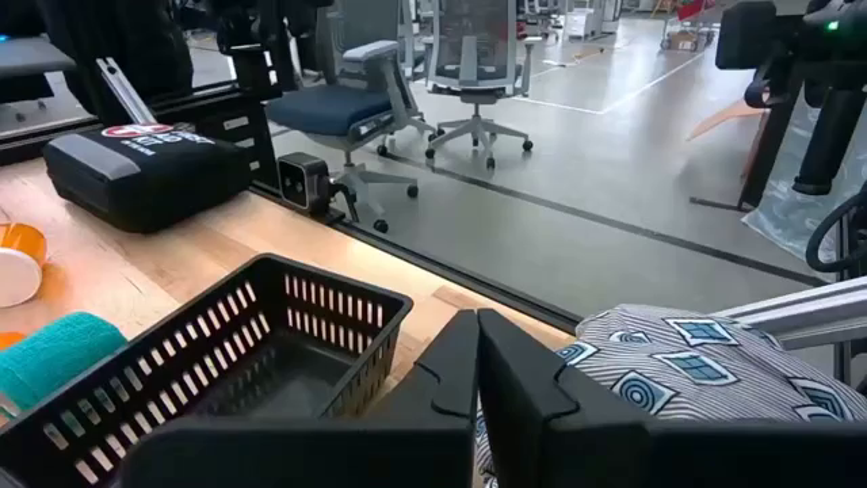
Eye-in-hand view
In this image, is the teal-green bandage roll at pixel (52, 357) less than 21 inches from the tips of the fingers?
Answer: yes
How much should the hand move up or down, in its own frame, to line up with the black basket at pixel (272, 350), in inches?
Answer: down 3.9
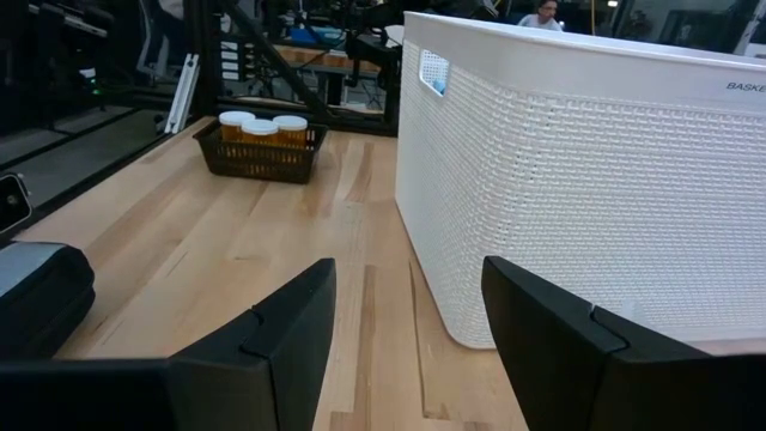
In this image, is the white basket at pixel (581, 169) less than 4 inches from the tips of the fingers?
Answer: no
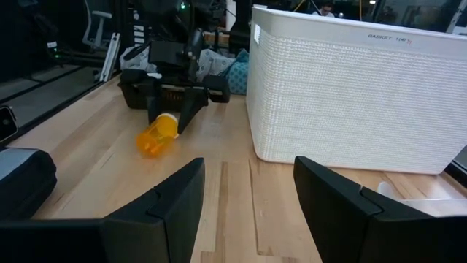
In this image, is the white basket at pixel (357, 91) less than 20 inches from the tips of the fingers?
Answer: yes
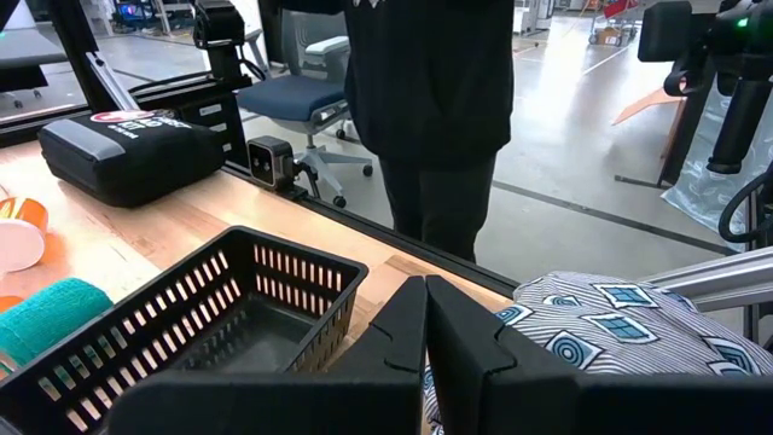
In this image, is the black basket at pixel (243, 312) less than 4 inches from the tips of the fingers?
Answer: no
